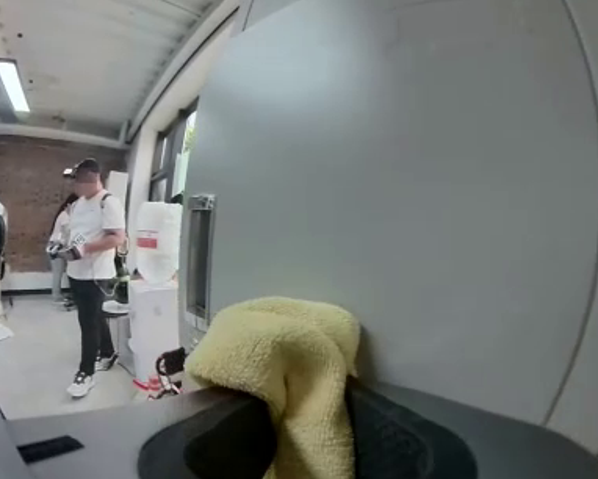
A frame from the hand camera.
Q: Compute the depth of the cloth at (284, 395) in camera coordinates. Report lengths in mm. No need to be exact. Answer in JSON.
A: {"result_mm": 79}
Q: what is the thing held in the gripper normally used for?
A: wiping and cleaning surfaces
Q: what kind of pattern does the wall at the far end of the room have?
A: brick pattern
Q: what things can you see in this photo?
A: a yellow cloth in a dark gripper, a large grey panel with a handle, people in the background, a window, a ceiling light and some white containers.
